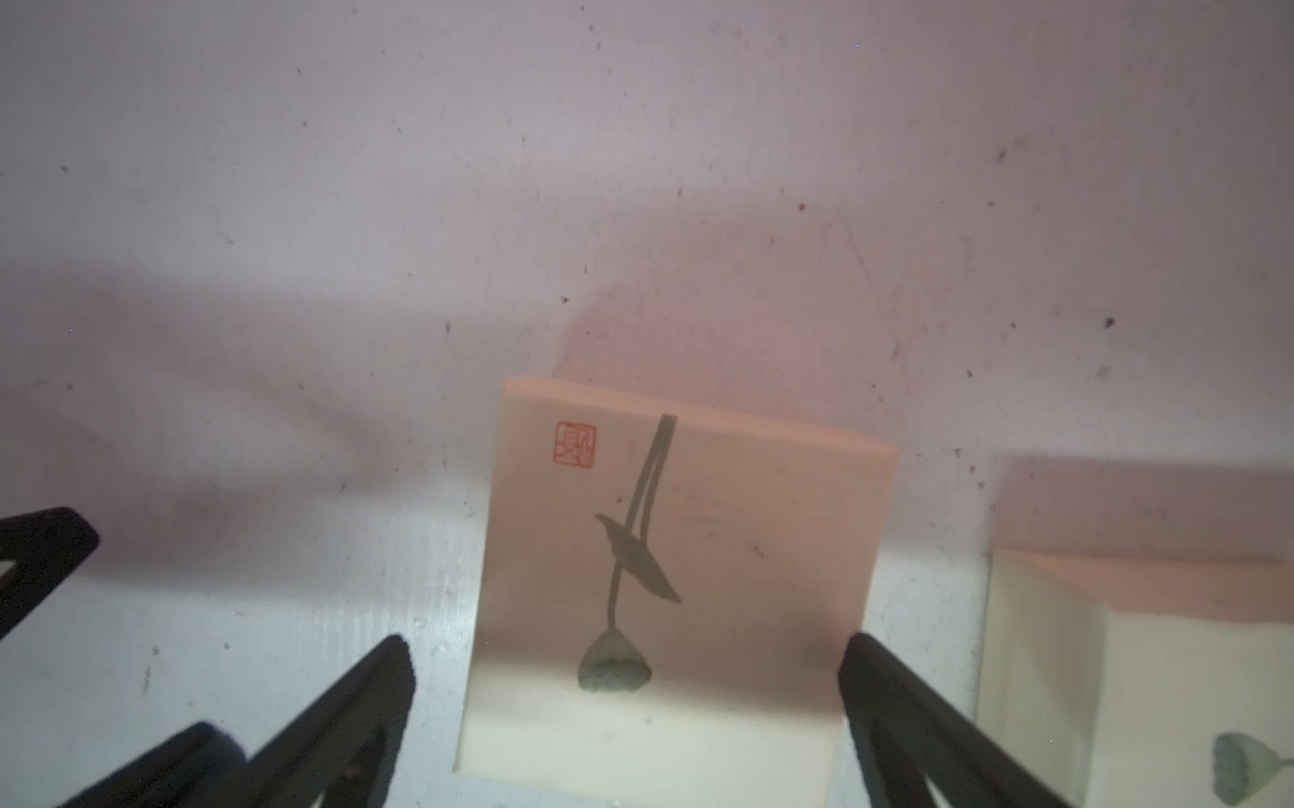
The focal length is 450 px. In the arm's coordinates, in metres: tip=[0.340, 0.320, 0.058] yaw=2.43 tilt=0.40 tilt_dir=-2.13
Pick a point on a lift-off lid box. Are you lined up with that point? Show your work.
Lift-off lid box: pixel (673, 582)
Where the gripper would land: (633, 649)
Error right in the image ≈ 0.009 m
Error up in the image ≈ 0.014 m
Image right, in the arm's axes = (cos(yaw), sin(yaw)) = (cos(2.43), sin(2.43)) = (-0.757, 0.653)
Image up, in the arm's axes = (-sin(yaw), cos(yaw)) = (-0.653, -0.757)
Move = error right × image right + error up × image up = 0.009 × (-0.757, 0.653) + 0.014 × (-0.653, -0.757) = (-0.016, -0.005) m
Goal = tip + move = (0.340, 0.320) + (-0.016, -0.005) = (0.324, 0.315) m
Distance to move = √((-0.016)² + (-0.005)²) = 0.017 m
Lined up (within 0.02 m)? 0.017 < 0.02, so yes
